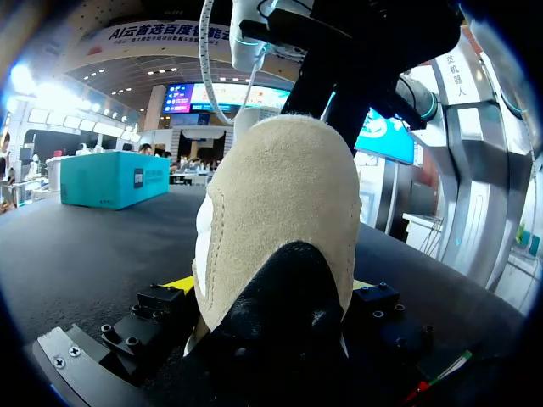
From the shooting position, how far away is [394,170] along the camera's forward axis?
5.310 ft

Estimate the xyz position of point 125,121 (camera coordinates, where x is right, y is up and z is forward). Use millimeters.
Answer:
(-5798, 3478, 4866)

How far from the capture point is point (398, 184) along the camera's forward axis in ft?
5.210

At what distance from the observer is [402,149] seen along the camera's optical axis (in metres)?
1.413

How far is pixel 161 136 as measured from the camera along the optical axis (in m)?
5.250

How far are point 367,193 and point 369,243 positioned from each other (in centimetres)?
238.0

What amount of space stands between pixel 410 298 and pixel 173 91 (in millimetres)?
8329

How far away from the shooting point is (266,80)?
576.7 cm

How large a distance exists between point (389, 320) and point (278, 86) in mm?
7528

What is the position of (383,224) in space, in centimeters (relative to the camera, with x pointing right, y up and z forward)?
(133.3, -19.3, 178.9)

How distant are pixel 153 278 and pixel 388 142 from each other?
6.287 ft

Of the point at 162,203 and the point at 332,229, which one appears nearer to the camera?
the point at 332,229

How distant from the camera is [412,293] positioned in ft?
0.445

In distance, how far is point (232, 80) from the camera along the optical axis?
5.652 metres

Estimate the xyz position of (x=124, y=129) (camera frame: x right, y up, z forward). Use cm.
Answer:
(-578.9, 312.8, 487.3)

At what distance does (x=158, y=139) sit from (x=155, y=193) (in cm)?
641.1

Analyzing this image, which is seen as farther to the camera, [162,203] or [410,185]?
[410,185]

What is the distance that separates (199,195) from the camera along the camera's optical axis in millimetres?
649

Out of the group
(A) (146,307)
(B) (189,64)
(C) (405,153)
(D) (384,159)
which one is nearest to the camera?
(A) (146,307)

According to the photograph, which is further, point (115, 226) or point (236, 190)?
point (115, 226)

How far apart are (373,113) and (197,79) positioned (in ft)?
23.399

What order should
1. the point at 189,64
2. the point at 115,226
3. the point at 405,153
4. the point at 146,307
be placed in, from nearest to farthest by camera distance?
the point at 146,307 → the point at 115,226 → the point at 405,153 → the point at 189,64

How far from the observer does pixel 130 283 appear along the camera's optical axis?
0.384 feet
